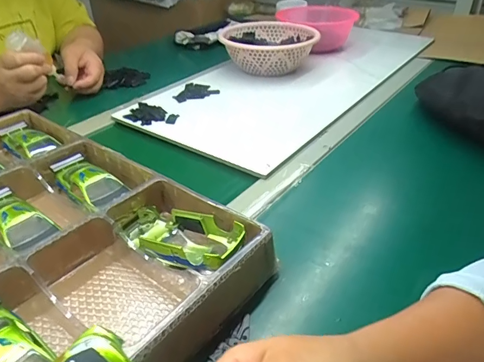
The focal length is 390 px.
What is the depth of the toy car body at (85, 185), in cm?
47.3
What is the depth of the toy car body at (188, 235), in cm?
38.4
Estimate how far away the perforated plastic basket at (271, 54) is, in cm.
85.7
